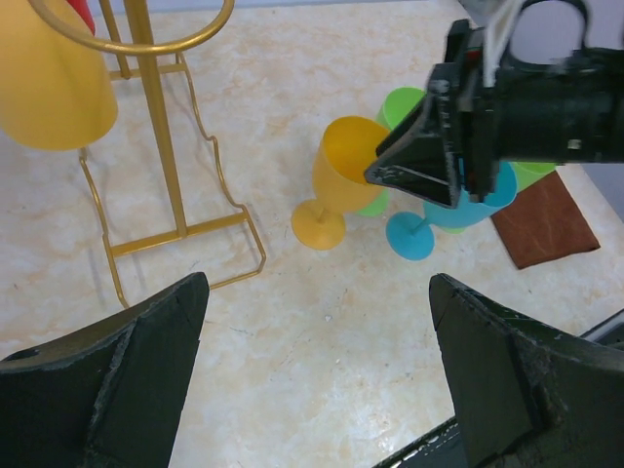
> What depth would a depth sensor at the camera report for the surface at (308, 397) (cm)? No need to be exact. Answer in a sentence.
Relative to the camera, the surface at (308, 397) sits at a depth of 42 centimetres.
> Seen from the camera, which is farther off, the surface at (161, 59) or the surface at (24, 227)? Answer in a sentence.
Of the surface at (161, 59) and the surface at (24, 227), the one with the larger depth is the surface at (161, 59).
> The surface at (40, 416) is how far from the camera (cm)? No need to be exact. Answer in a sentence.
The camera's distance to the surface at (40, 416) comes out to 6 centimetres.
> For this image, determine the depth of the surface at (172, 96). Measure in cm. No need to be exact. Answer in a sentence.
The distance from the camera to the surface at (172, 96) is 53 centimetres.
